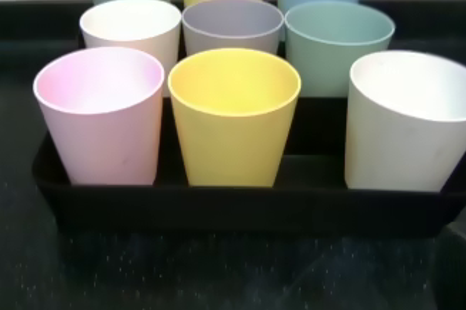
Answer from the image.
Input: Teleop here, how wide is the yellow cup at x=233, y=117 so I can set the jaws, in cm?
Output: 6.5 cm
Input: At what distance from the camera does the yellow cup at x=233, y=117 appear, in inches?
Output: 9.3 in
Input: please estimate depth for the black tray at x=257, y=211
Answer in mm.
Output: 269 mm
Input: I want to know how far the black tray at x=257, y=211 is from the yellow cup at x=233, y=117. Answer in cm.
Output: 6.7 cm
